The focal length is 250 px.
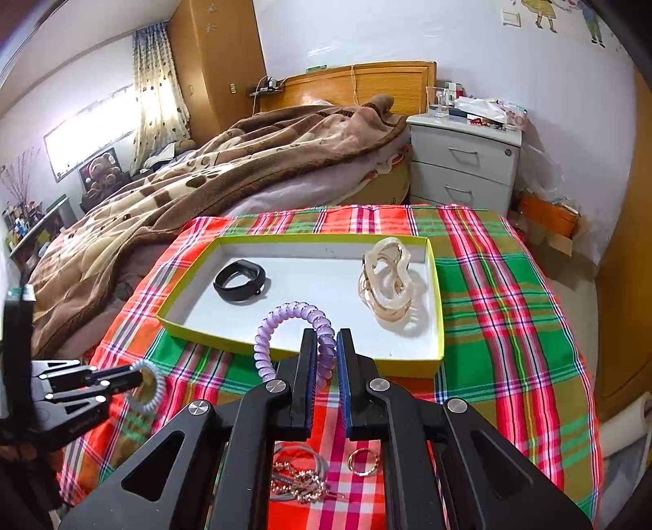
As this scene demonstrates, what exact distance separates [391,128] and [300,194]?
466mm

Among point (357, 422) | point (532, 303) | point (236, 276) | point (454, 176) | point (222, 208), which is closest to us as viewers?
point (357, 422)

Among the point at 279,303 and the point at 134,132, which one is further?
the point at 134,132

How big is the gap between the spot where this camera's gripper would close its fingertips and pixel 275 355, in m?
0.08

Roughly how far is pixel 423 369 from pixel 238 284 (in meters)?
0.22

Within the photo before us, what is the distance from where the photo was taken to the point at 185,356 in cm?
22.2

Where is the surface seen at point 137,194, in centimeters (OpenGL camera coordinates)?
(-83.0, 35.4, -84.4)

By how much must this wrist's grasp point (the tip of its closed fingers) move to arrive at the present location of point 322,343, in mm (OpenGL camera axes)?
(-2, 2, 8)

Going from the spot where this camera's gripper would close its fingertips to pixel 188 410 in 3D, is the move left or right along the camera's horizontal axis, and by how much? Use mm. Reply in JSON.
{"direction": "left", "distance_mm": 41}

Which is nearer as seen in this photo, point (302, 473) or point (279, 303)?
point (302, 473)

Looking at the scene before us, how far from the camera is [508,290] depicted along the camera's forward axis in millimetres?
220

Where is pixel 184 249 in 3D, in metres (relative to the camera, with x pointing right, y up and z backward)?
(-0.229, 0.041, -0.366)

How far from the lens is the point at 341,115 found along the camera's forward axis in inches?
36.72

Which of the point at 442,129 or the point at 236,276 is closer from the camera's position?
the point at 236,276

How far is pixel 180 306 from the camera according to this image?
26.0cm

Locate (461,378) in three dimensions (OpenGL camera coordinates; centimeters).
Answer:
(11.1, -8.5, -16.9)

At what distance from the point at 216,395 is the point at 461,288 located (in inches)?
10.30

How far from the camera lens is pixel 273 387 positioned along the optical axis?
2.92 inches

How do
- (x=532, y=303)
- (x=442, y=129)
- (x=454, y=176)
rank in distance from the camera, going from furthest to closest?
1. (x=454, y=176)
2. (x=442, y=129)
3. (x=532, y=303)

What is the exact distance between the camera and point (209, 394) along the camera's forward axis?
0.612ft

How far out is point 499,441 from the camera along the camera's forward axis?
44mm

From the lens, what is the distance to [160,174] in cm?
107.8

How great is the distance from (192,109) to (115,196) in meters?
1.25

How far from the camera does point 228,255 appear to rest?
33.8cm

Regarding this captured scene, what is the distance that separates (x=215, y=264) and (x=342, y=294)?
7.24 inches

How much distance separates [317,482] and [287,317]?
0.392 ft

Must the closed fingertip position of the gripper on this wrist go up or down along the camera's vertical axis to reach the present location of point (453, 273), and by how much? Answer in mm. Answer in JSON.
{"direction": "up", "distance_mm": 37}
